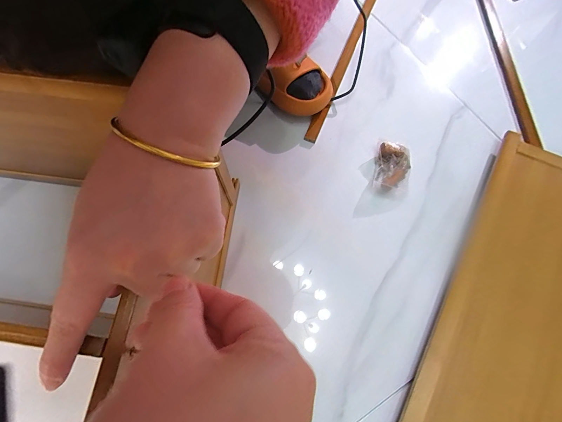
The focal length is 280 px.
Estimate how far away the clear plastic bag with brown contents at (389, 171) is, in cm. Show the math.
Endpoints: (385, 141), (385, 195)
Actual size: about 8.5 cm
Apparent size = 195 - 141 = 54 px
Depth = focal length * actual size / apparent size = 280 * 8.5 / 54 = 44.1 cm
